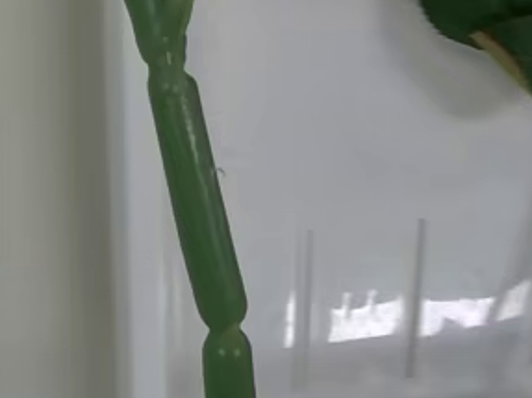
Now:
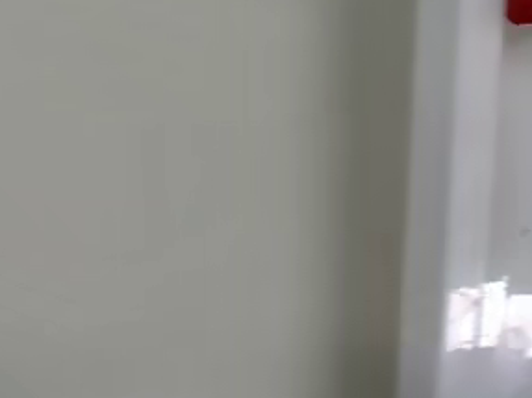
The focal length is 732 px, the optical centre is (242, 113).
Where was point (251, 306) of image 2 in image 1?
out of view
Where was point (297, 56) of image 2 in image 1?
[15, 18]
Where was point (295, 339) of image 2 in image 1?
[29, 272]
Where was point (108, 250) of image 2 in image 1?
out of view
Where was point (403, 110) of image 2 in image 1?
[112, 67]
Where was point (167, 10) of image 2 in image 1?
out of view
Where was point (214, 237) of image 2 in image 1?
out of view
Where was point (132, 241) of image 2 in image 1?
out of view
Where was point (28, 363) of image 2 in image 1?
out of view
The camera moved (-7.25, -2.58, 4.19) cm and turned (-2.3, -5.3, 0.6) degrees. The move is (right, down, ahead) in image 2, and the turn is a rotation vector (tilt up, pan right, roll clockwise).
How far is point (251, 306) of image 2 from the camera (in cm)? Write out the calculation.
In image 1: out of view, so can't triangulate
Estimated depth ≈ 23.9 cm
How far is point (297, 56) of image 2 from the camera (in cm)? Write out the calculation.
In image 1: (15, 18)
Lens distortion: small
Without the rotation = (15, 18) rotated by (2.3, 5.3, -0.6) degrees = (85, -7)
Shift in x = 85 − 297 = -212 px
Pixels from centre = 85 − 242 = -157 px
Depth = (focal length × move right − pixels from centre × move ahead) ÷ shift = (732 × (-7.25) − (-157) × 4.19) ÷ (-212) = (-5307 − (-657.83)) ÷ (-212) = -4649.17 ÷ (-212) = 21.9 cm
